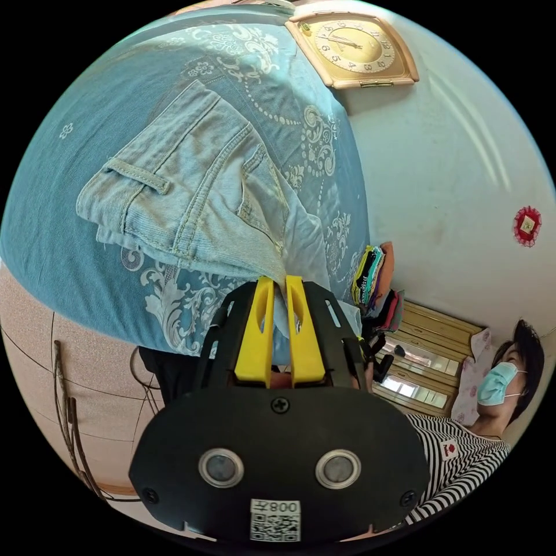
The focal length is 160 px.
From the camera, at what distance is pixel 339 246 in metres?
0.905

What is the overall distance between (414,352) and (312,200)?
249.6 centimetres

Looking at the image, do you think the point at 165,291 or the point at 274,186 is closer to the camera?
the point at 165,291

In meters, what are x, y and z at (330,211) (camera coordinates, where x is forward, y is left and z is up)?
(0.725, -0.240, 0.350)

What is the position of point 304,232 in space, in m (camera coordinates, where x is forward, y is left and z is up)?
(0.563, -0.084, 0.182)

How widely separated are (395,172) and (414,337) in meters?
2.192

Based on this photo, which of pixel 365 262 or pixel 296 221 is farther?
pixel 365 262

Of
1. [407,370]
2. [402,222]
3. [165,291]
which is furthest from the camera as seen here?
[407,370]

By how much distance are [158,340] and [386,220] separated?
160.1cm

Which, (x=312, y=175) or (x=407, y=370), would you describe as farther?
(x=407, y=370)

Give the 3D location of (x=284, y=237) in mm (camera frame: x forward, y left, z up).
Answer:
(508, -10, 147)

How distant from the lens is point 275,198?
0.411 metres

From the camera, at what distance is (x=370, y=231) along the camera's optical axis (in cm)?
136.9

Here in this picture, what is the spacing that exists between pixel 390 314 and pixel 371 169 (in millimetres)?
1520

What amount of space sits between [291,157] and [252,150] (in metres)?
0.197

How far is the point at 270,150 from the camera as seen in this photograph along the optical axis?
358 mm

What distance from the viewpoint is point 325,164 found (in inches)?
23.20

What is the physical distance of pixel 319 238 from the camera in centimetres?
62.8

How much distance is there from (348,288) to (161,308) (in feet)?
4.191

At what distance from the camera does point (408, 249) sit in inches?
49.14

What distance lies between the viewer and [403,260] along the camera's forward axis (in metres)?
1.395

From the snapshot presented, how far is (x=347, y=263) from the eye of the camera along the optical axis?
109.9 cm

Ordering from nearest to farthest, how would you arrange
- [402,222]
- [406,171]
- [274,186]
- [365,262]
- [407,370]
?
[274,186]
[406,171]
[402,222]
[365,262]
[407,370]
